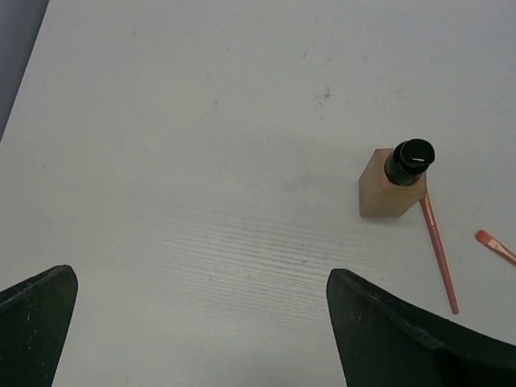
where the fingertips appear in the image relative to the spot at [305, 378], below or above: above
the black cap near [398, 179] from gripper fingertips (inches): 6.6
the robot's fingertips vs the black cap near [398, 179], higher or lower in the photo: lower
